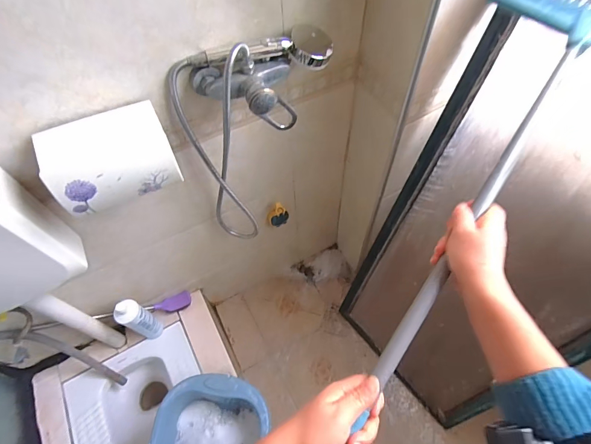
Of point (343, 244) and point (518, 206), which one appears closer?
point (518, 206)

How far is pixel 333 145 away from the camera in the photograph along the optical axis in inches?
43.12

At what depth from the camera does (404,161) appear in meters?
0.945

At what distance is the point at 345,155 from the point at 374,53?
40.0 centimetres

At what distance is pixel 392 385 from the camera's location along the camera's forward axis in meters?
1.317

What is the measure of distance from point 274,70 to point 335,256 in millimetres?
1105

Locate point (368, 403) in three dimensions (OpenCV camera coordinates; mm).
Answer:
(72, 178, 347)

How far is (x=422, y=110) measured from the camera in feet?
2.665

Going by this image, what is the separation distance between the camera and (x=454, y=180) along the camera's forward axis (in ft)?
2.768

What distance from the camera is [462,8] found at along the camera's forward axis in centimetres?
61.5

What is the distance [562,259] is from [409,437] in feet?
2.864

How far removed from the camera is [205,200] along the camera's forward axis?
3.350ft

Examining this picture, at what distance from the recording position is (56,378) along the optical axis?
4.070 feet

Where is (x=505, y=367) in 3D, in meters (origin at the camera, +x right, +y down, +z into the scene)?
(0.208, 0.145, 0.352)

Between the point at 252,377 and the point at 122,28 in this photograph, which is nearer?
the point at 122,28

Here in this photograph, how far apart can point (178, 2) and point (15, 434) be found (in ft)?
4.388

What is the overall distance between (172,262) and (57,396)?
58.4cm

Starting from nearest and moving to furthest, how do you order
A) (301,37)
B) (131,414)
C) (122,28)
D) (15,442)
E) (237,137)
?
(122,28) → (301,37) → (237,137) → (15,442) → (131,414)

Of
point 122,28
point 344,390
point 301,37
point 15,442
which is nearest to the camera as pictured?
point 344,390

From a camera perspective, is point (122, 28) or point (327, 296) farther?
point (327, 296)

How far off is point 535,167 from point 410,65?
33.1 cm

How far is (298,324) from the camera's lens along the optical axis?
59.27 inches

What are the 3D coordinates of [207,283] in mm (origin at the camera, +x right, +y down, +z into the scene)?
(-358, 251, 1434)
